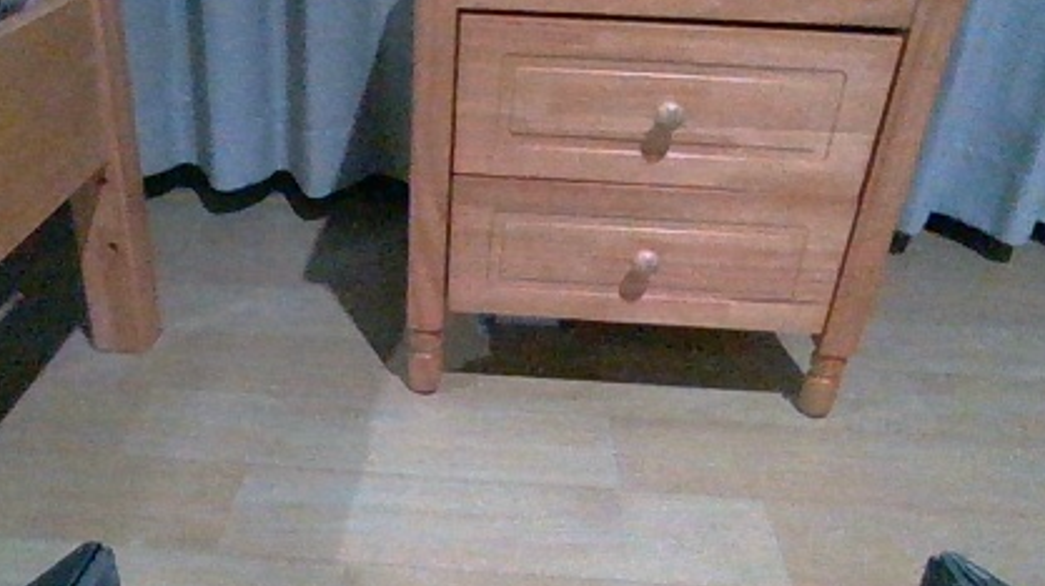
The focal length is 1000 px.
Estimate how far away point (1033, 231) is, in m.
1.45
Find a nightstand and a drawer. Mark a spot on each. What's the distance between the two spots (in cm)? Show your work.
Nightstand: pixel (680, 61), depth ~ 86.1 cm
Drawer: pixel (567, 98), depth ~ 88.8 cm
Difference in the image plane ~ 9.7 cm
Depth difference = 88.8 - 86.1 = 2.7 cm
Distance = sqrt(difference in the image plane**2 + depth difference**2) = sqrt(9.7**2 + 2.7**2) = 10.1 cm
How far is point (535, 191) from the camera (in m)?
0.94
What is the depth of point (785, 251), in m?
0.94
